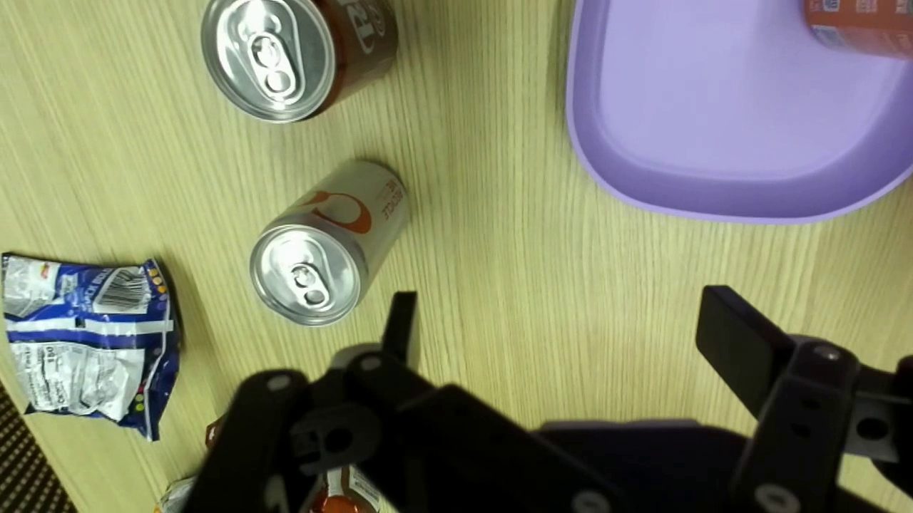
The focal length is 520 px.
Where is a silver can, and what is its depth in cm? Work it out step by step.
Location: (322, 248)
Edges: (284, 212), (378, 267)
Size in the image = √((378 - 284)² + (267 - 212)²) = 109 px
Actual size ≈ 5.1 cm
Depth = focal length × actual size / size in the image = 520 × 5.1 / 109 = 24.3 cm
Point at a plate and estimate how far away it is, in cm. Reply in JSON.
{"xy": [740, 125], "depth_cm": 28.8}
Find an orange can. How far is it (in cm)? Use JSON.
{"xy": [864, 26], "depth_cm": 21.5}
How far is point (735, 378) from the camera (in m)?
0.14
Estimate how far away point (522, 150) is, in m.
0.31
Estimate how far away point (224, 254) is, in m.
0.37
